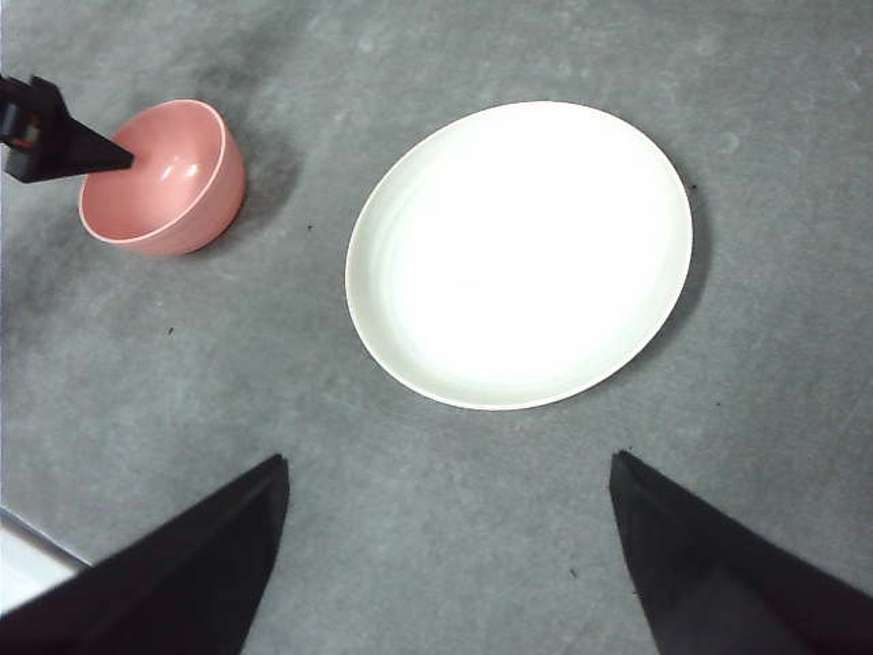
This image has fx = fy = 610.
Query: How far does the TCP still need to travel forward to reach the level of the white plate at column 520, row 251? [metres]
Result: 0.260 metres
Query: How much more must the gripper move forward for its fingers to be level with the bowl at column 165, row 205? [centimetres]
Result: 37.6 centimetres
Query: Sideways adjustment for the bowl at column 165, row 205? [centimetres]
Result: left: 21.8 centimetres
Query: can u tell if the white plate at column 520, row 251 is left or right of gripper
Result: right
